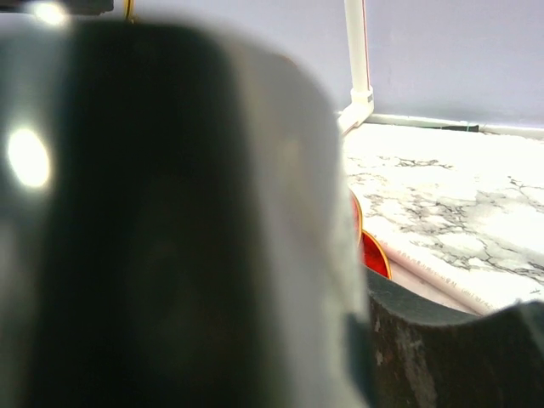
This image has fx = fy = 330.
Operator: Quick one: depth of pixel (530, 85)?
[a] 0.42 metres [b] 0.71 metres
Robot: [a] 0.42 metres
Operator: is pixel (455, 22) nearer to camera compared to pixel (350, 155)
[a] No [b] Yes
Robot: [b] Yes
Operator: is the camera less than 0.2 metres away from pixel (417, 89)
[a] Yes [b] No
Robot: [b] No
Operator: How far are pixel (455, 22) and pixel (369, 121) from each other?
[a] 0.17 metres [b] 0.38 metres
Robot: [a] 0.17 metres
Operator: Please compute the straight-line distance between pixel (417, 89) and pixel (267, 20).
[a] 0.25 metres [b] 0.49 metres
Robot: [a] 0.25 metres
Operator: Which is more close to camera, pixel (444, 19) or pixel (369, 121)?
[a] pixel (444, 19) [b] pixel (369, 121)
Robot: [a] pixel (444, 19)
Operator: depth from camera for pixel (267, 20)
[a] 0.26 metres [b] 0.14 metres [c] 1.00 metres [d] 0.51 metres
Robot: [d] 0.51 metres
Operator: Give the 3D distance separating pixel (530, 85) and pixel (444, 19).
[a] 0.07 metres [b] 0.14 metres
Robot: [b] 0.14 metres
